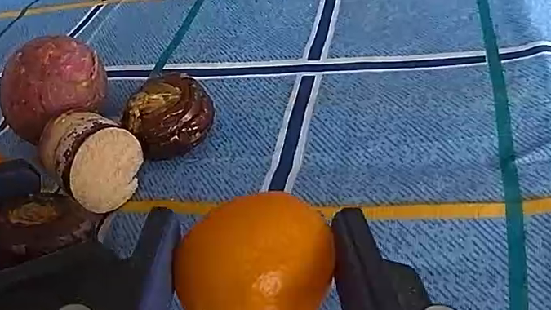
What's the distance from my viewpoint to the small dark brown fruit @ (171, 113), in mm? 189 millimetres
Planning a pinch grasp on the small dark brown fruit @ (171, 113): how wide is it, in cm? 3.2 centimetres
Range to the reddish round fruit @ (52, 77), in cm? 19.5 centimetres
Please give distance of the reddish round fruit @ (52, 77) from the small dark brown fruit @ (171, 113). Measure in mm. 54 millimetres
